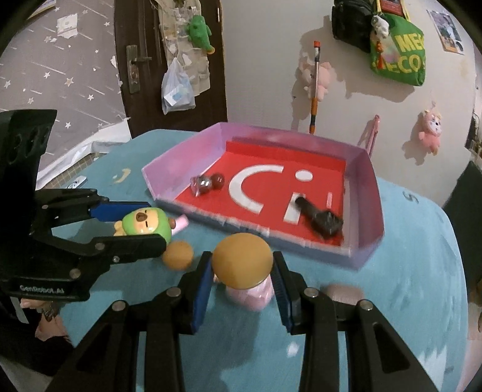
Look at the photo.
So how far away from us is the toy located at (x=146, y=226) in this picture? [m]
About 0.126 m.

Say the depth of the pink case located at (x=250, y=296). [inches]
About 6.1 in.

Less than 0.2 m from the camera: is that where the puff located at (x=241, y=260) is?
Yes.

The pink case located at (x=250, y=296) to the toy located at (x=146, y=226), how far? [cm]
About 10.8 cm.

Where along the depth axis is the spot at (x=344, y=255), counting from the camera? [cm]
About 16.7 cm.

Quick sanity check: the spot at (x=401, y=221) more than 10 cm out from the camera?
Yes.

